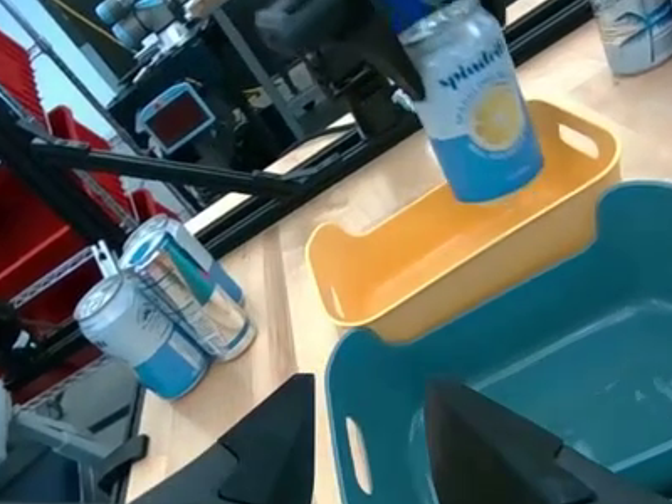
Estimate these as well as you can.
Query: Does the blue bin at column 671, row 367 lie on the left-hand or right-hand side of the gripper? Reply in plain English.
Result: In the photo, the blue bin at column 671, row 367 is found to the right of the gripper.
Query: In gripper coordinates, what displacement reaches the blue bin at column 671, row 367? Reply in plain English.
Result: Using the gripper's own axes, the move from the fingertips to the blue bin at column 671, row 367 is 17.2 cm right, 7.8 cm down and 15.5 cm forward.
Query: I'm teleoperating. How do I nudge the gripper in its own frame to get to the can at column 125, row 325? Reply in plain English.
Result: In the tool frame, the offset from the fingertips to the can at column 125, row 325 is 17.9 cm left, 13.2 cm down and 33.4 cm forward.
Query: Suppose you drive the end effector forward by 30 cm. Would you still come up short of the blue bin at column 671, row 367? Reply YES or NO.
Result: NO.
